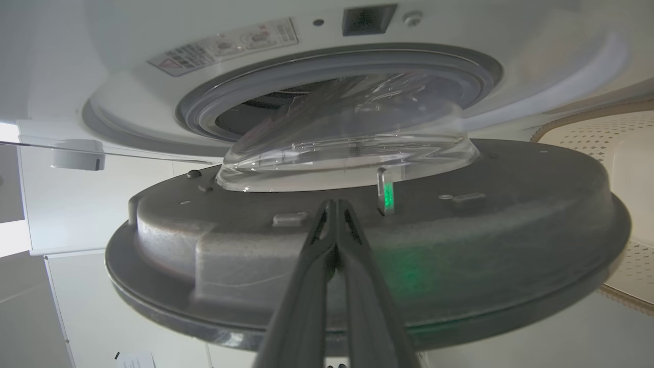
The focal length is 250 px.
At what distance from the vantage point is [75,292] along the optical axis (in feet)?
2.661

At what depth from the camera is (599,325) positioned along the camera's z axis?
0.388 m

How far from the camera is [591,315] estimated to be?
40.1 centimetres

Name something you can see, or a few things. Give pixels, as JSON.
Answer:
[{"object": "washing machine door", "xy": [459, 246]}, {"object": "basket", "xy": [588, 133]}]
